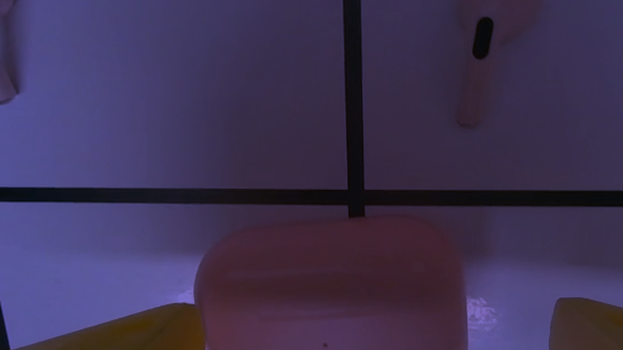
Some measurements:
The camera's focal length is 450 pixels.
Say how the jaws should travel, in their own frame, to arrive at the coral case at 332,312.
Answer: left 0.009 metres; up 0.003 metres; forward 0.001 metres
